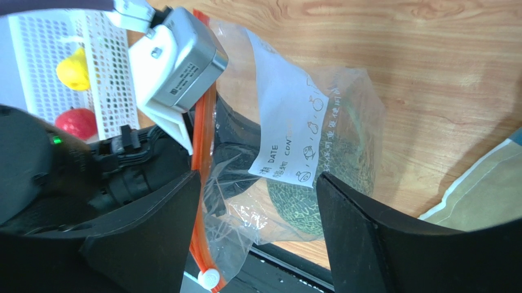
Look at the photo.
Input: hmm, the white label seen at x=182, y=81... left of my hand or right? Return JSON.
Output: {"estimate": "left"}
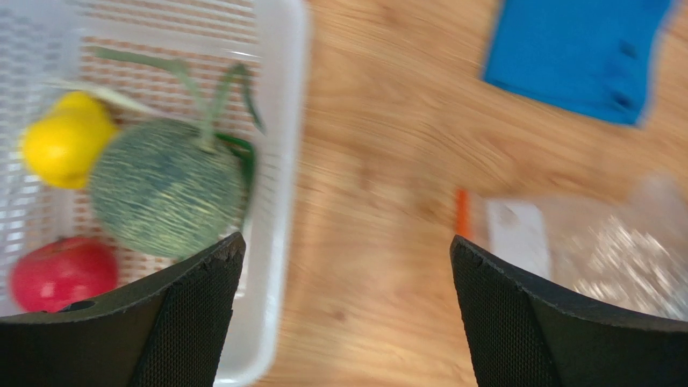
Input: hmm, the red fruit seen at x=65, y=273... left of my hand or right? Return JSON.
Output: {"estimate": "left"}
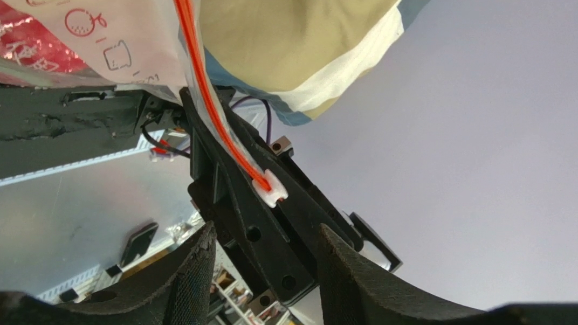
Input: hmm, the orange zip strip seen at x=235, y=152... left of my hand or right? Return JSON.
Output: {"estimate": "left"}
